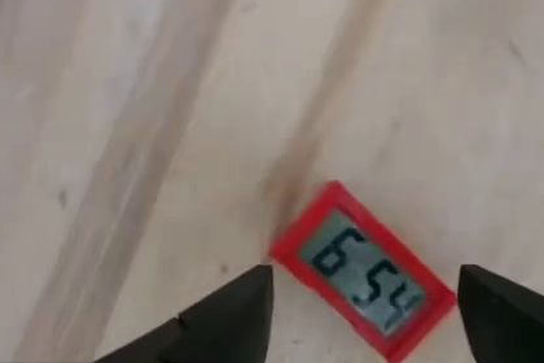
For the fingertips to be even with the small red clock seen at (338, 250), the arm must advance 0.021 meters.
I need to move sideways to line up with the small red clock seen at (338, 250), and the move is 0.006 meters left.
